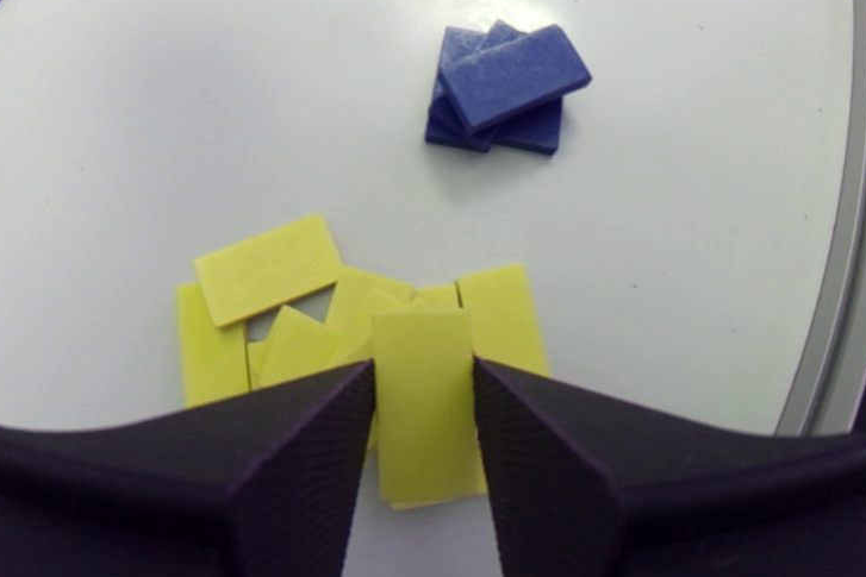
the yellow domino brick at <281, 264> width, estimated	2.2 centimetres.
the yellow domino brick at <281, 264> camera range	15.6 centimetres.
